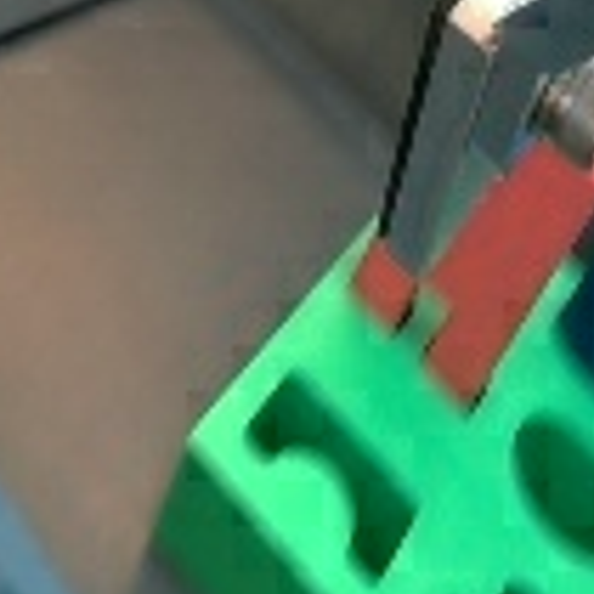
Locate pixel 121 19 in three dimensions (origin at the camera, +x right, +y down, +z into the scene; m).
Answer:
(-0.107, -0.128, 0.524)

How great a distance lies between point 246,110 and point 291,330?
184 millimetres

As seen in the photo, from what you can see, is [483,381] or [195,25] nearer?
[483,381]

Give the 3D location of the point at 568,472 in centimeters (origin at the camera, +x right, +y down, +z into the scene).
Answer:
(11.9, 5.7, 42.1)

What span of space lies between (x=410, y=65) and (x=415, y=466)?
0.814 ft

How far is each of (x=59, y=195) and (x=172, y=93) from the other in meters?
0.104

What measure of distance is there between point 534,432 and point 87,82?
0.877ft

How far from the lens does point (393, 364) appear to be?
38.7cm

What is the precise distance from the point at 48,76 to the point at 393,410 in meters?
0.236

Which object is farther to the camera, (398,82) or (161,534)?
(398,82)

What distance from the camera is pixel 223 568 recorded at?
1.104 feet

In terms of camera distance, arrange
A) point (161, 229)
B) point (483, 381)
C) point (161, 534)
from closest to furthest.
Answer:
1. point (161, 534)
2. point (483, 381)
3. point (161, 229)

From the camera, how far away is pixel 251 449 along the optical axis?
1.090 feet

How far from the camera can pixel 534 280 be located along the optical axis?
1.165 feet

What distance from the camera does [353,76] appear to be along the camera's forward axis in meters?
0.570

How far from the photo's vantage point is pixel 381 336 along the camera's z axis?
1.292ft

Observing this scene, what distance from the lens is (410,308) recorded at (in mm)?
403

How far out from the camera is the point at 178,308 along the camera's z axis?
0.423 m

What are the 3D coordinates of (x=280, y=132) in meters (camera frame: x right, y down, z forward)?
(-0.011, -0.074, 0.529)

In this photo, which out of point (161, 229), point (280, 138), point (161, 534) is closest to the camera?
point (161, 534)

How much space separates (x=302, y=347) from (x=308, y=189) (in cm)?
15.3

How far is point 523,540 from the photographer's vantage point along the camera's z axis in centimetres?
36.6
